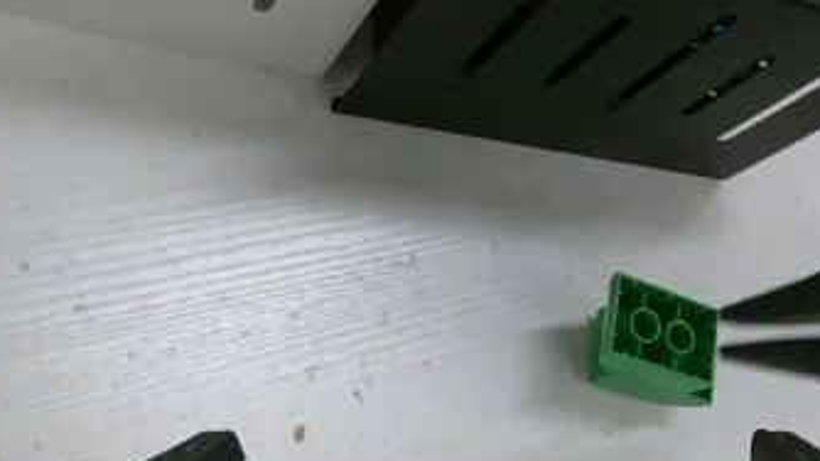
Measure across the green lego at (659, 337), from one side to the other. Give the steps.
Physical span ≈ 4.3 cm
Opposite edges: (641, 399), (673, 296)
Span in pixels = √((673 − 641)² + (399 − 296)²) = 108 px
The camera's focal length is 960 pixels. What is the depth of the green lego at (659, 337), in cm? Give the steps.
Depth = focal length × physical span / span in pixels = 960 × 4.3 / 108 = 38.2 cm
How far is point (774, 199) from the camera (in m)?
0.46
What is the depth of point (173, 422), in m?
0.30
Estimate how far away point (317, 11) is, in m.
0.31
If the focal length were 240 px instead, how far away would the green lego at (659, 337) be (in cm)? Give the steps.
Depth = focal length × physical span / span in pixels = 240 × 4.3 / 108 = 9.6 cm
